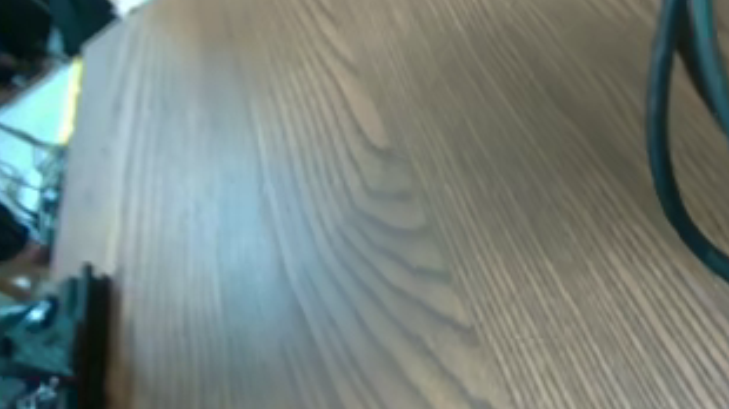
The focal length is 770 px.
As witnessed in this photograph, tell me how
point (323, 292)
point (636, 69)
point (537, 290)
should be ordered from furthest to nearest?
point (323, 292), point (636, 69), point (537, 290)

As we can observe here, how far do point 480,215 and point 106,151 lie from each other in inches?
15.28

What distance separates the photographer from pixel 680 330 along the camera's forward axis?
0.26 metres

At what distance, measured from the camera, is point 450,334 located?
0.32 m

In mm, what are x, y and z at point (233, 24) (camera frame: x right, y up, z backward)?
(-107, 150, -635)

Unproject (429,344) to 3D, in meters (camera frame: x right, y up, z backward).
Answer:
(0.028, -0.058, -0.321)

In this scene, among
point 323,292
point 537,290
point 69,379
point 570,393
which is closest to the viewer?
point 570,393

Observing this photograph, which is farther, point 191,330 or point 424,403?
point 191,330

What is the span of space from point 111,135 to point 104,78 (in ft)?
0.39

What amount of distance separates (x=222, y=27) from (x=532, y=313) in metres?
0.44

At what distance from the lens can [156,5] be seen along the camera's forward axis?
778 mm

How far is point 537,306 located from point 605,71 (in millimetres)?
124

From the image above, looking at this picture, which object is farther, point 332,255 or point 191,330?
point 191,330

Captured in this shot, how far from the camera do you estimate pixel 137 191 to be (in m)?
0.56

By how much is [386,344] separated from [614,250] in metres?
0.11

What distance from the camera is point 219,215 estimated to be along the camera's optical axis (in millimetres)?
473

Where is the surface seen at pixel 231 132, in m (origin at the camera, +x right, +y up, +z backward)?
(-0.090, 0.050, -0.526)

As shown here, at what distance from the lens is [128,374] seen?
1.416 ft

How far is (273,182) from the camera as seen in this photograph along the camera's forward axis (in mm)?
459

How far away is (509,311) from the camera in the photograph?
30.6 centimetres

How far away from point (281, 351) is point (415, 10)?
0.23m

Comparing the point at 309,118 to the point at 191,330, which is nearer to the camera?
the point at 191,330

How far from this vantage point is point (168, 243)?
489mm
